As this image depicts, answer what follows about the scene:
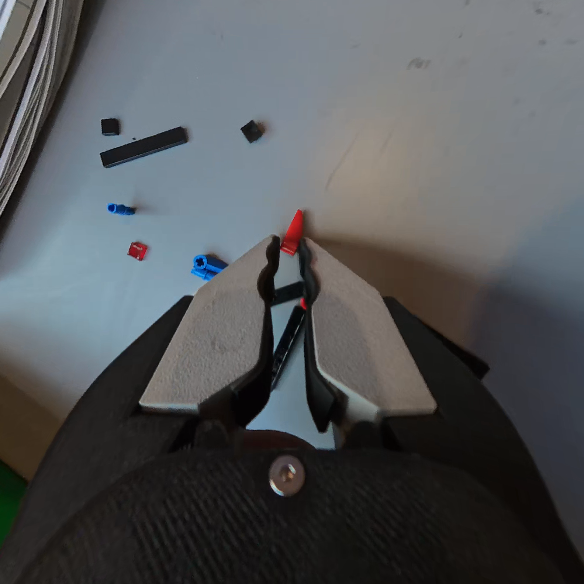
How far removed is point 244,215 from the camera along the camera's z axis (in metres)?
0.154

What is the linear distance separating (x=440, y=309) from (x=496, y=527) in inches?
4.57

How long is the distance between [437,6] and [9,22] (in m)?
0.190

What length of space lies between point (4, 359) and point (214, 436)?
0.199 meters

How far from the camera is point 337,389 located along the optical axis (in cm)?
7.0

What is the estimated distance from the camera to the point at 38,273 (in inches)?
6.72

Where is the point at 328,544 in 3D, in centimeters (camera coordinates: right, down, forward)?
(0.5, 3.6, 4.6)

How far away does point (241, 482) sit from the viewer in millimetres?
52

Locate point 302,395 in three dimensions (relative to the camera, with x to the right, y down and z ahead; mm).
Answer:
(6, 55, 166)

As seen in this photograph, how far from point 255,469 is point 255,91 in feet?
0.529

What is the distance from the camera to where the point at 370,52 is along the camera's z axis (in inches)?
5.32

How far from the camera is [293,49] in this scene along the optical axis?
13.8cm

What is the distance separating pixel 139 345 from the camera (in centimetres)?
7.9

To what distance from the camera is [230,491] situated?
51mm

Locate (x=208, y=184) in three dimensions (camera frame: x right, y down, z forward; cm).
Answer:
(-4.4, -5.8, 15.3)

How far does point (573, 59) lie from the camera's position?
0.418 feet

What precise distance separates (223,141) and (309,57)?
59 millimetres

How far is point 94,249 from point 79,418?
132mm
